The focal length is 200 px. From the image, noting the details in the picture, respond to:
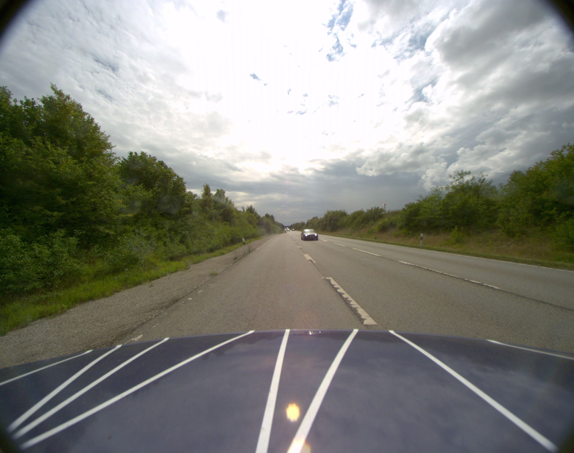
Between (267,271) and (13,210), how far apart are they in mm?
8410

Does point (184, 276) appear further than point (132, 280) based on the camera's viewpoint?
Yes

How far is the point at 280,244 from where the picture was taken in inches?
819

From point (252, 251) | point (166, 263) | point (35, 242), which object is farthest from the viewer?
point (252, 251)

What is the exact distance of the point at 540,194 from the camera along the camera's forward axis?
40.7 feet

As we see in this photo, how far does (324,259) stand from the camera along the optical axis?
1075cm

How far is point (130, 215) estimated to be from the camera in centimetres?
1028

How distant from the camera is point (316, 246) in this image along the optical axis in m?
18.0

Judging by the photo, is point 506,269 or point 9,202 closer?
point 9,202

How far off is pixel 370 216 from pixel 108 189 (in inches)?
1462

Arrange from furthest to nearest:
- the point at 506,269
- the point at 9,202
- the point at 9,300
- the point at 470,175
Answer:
the point at 470,175, the point at 506,269, the point at 9,202, the point at 9,300

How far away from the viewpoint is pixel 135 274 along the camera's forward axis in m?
7.68

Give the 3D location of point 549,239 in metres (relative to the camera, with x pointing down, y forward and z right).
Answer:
(0.55, 10.28, 13.31)

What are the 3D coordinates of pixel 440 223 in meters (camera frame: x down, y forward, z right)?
(-0.50, 18.20, 13.76)

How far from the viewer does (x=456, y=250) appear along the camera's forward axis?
44.8 feet

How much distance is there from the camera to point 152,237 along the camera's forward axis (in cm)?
1074

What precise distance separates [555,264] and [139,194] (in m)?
19.6

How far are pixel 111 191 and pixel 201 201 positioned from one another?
18.1 meters

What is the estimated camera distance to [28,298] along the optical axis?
5.02 meters

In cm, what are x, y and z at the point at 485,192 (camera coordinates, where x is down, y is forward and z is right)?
(-320, 1791, 1752)

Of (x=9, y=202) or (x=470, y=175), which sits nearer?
(x=9, y=202)

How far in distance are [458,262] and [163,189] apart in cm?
1619

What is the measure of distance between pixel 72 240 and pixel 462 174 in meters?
28.3
